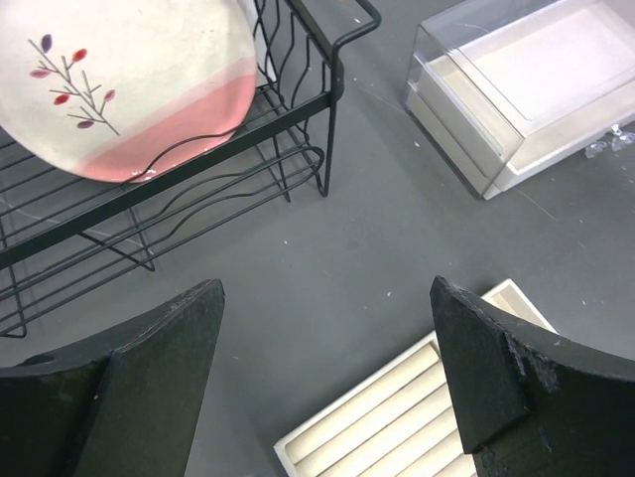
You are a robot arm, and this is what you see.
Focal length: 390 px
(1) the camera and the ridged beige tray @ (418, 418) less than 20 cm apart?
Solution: no
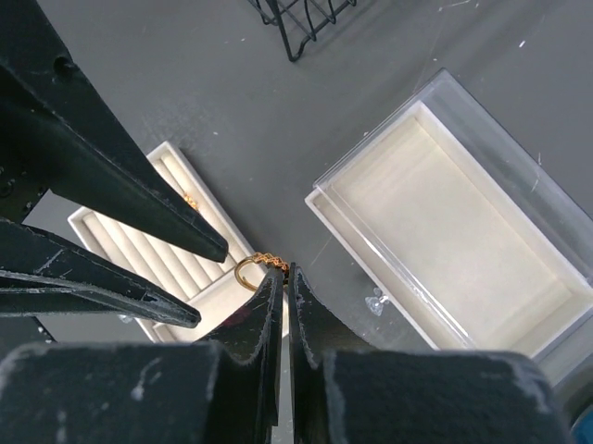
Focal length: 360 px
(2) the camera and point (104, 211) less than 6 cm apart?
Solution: no
